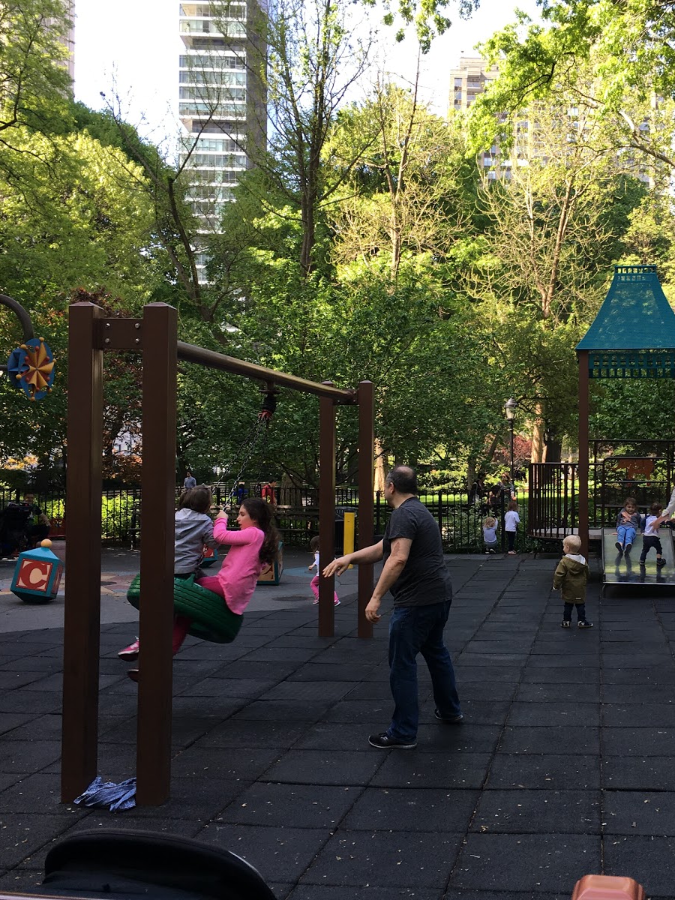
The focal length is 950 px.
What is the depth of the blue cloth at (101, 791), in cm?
487.1
